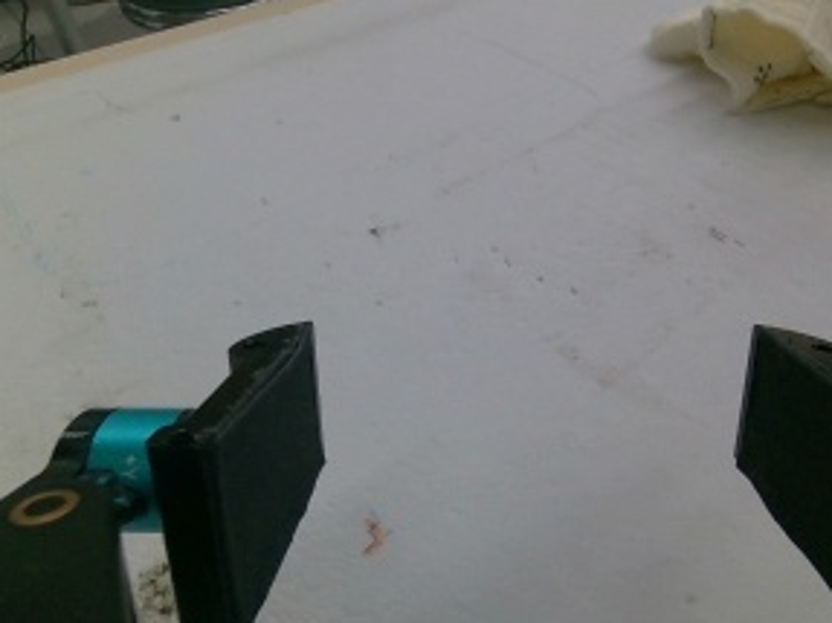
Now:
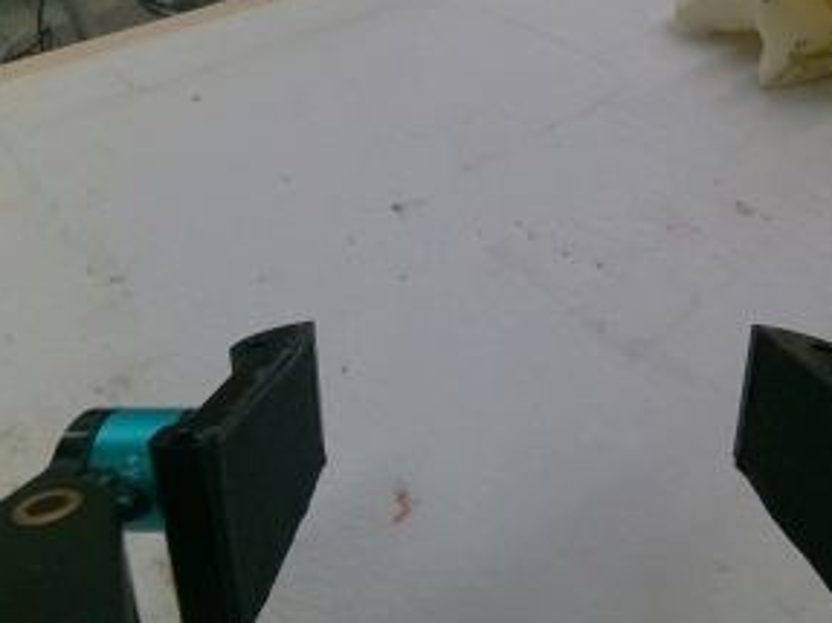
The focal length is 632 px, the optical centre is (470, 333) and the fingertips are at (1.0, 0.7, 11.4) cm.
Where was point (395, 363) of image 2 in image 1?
[370, 391]
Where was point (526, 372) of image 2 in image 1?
[500, 400]
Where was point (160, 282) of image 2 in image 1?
[135, 306]
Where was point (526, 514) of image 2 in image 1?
[496, 545]
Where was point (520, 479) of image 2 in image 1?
[491, 509]
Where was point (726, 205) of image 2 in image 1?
[701, 231]
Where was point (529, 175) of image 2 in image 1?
[506, 199]
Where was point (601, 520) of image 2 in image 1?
[571, 550]
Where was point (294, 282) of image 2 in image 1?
[270, 307]
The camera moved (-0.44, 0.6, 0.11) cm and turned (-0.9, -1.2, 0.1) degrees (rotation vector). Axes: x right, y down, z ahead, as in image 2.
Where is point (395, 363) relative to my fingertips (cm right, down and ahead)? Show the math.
Same point in image 1: (370, 391)
Lens distortion: small
Without the rotation = (370, 391) rotated by (0.9, 1.2, -0.1) degrees = (384, 381)
Disparity in y = 381 − 363 = 18 px
Pixels from centre = 381 − 333 = 48 px
Depth = (focal length × move down − pixels from centre × move ahead) / disparity = (632 × 0.6 − 48 × 0.11) / 18 = (379.2 − 5.28) / 18 = 373.92 / 18 = 20.8 cm
Right of the camera = (x − centre x) × depth / focal length = (395 − 470) × 20.8 / 632 = -2.5 cm
Down from the camera = (y − centre y) × depth / focal length = (363 − 333) × 20.8 / 632 = 1.0 cm
From the fingertips = (right, down, depth) − fingertips = (-2.5, 1.0, 20.8) − (1.0, 0.7, 11.4) = (-3.5, 0.3, 9.4) cm
Is that point where the fingertips would close? no
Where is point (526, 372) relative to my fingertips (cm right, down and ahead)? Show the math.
Same point in image 1: (500, 400)
Lens distortion: small
Without the rotation = (500, 400) rotated by (0.9, 1.2, -0.1) degrees = (513, 390)
Disparity in y = 390 − 372 = 18 px
Pixels from centre = 390 − 333 = 57 px
Depth = (focal length × move down − pixels from centre × move ahead) / disparity = (632 × 0.6 − 57 × 0.11) / 18 = (379.2 − 6.27) / 18 = 372.93 / 18 = 20.7 cm
Right of the camera = (x − centre x) × depth / focal length = (526 − 470) × 20.7 / 632 = 1.8 cm
Down from the camera = (y − centre y) × depth / focal length = (372 − 333) × 20.7 / 632 = 1.3 cm
From the fingertips = (right, down, depth) − fingertips = (1.8, 1.3, 20.7) − (1.0, 0.7, 11.4) = (0.8, 0.6, 9.3) cm
Is that point where the fingertips would close? no
